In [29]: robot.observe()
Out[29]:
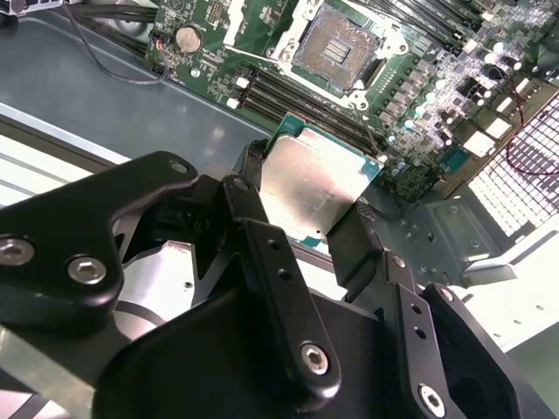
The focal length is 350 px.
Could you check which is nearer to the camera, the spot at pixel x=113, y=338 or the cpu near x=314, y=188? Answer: the spot at pixel x=113, y=338
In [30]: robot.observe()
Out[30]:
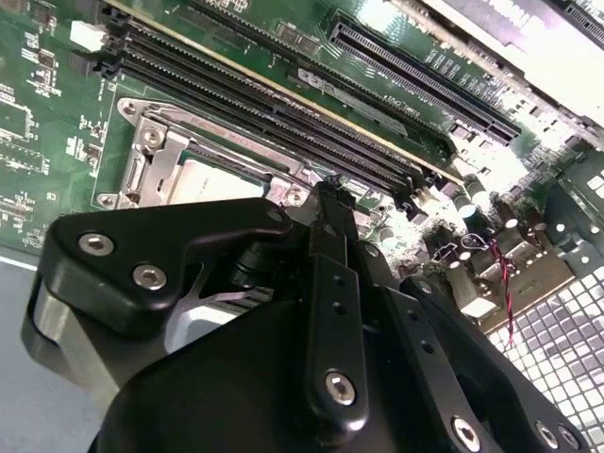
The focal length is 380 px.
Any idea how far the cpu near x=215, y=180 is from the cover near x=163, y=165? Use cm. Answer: 2.4 centimeters
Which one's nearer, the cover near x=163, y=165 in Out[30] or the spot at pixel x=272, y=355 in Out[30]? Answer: the spot at pixel x=272, y=355 in Out[30]
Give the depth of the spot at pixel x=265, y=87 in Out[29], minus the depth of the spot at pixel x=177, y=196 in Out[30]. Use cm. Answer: 13.1 centimeters
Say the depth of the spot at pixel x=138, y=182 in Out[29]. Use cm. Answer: 9.3 centimeters
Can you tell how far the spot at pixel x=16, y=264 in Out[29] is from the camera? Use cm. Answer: 5.7 centimeters
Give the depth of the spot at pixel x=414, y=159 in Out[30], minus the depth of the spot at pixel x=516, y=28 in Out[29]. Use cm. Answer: -14.2 centimeters
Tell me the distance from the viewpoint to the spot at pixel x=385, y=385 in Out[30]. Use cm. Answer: 7.8 centimeters
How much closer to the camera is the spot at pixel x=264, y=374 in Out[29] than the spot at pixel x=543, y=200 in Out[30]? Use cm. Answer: 12.4 centimeters
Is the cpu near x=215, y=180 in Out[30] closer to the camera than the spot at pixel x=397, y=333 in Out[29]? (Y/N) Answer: N
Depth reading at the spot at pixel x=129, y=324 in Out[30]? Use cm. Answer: 6.8 centimeters
